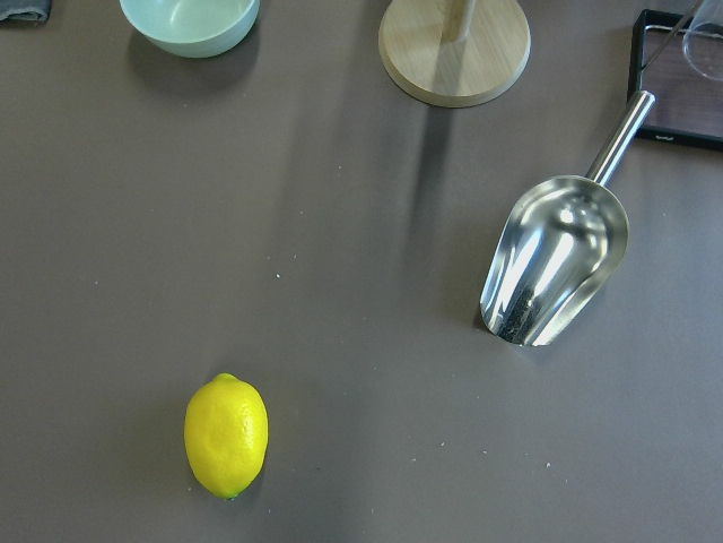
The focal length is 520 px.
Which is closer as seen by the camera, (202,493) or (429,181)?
(202,493)

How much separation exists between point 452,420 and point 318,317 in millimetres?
144

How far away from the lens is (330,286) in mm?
469

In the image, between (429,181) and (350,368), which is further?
(429,181)

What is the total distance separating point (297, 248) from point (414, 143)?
151 mm

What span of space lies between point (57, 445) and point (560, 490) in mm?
421

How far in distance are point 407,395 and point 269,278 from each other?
160mm

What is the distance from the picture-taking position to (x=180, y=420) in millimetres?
445

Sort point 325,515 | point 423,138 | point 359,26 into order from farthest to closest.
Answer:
point 359,26 > point 423,138 > point 325,515

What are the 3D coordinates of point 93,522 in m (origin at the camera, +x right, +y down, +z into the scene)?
(-0.221, 0.206, 0.426)

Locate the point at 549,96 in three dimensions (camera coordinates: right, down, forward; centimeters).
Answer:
(18.2, -16.9, 51.1)

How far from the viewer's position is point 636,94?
45.4 cm

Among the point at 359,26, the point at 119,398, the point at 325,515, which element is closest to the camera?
the point at 325,515

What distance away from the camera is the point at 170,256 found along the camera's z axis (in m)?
0.481

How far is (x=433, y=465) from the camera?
0.429 meters

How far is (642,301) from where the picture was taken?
0.458 m

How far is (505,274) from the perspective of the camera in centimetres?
44.2

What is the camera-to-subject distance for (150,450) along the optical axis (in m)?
0.439

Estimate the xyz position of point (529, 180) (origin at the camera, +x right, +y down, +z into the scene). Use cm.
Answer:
(15.6, -8.4, 49.0)

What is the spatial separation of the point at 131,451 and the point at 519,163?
429 millimetres

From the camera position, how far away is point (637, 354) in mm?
447

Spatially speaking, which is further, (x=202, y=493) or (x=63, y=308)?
(x=63, y=308)

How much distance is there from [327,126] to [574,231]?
0.249 m
